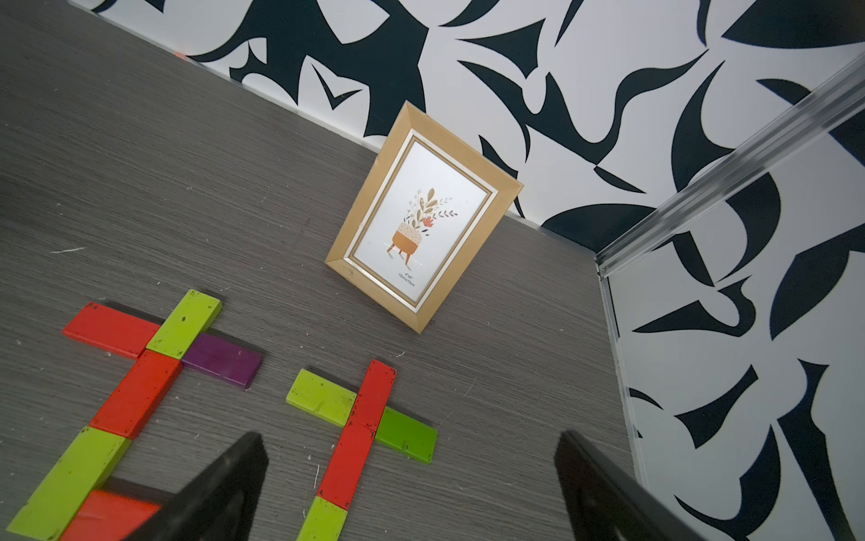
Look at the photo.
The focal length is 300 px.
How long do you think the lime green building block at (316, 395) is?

approx. 0.059 metres

